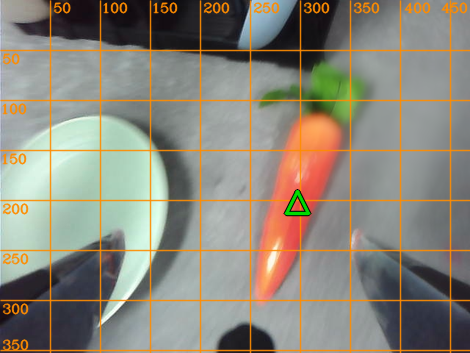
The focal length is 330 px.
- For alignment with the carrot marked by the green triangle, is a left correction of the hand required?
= No.
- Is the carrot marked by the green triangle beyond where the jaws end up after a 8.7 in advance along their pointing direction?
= No.
